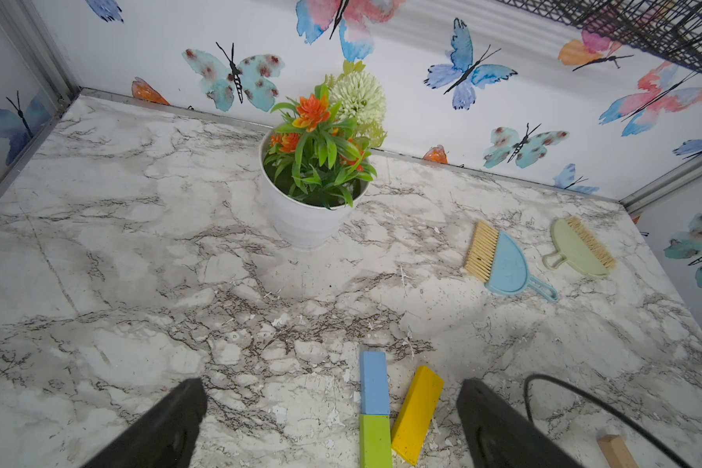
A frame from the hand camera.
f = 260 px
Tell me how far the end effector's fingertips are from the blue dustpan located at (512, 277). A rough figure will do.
Something like 44 centimetres.
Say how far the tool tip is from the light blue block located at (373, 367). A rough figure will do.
Something like 23 centimetres.
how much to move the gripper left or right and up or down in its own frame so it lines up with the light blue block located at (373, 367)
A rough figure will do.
Aligning the claw with the light blue block located at (373, 367) in the end effector's frame takes 5 centimetres right and 17 centimetres down.
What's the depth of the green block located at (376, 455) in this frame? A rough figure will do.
I'd estimate 27 centimetres.
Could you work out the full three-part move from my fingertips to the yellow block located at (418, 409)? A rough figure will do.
I'd say 10 centimetres right, 20 centimetres down and 12 centimetres forward.
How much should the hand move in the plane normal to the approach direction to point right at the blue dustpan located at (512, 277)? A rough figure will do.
The in-plane displacement from the gripper axis to the blue dustpan located at (512, 277) amounts to 30 centimetres right and 15 centimetres down.
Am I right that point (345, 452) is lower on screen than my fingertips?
Yes.
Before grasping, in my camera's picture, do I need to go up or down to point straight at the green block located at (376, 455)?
Down, in its own frame.
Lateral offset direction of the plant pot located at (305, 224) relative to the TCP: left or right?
That's left.
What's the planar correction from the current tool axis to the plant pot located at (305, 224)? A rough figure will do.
The alignment correction needed for the plant pot located at (305, 224) in the gripper's own frame is 3 centimetres left and 3 centimetres down.
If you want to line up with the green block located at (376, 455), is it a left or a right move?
From what I can see, right.
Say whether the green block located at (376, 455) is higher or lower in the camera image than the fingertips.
In the camera image, the green block located at (376, 455) appears lower than the fingertips.
